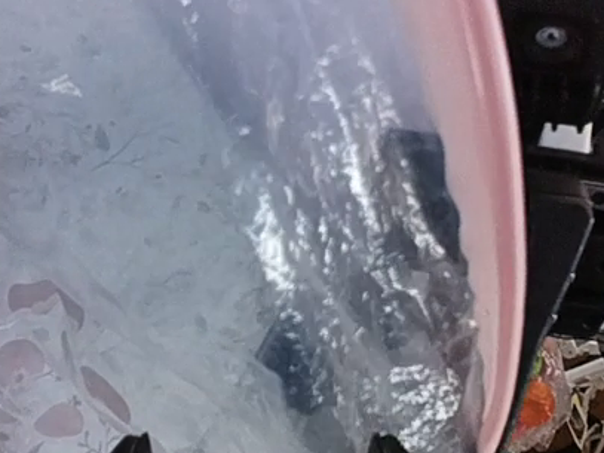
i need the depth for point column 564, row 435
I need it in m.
The camera sees point column 564, row 435 at a depth of 3.131 m.
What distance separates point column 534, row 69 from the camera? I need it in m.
From the viewpoint of this photo, point column 534, row 69 is 0.111 m away.
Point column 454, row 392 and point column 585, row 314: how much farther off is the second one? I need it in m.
The offset in depth of point column 585, row 314 relative to point column 454, row 392 is 0.054 m.
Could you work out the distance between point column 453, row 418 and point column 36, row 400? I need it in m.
Point column 453, row 418 and point column 36, row 400 sit about 0.287 m from each other.
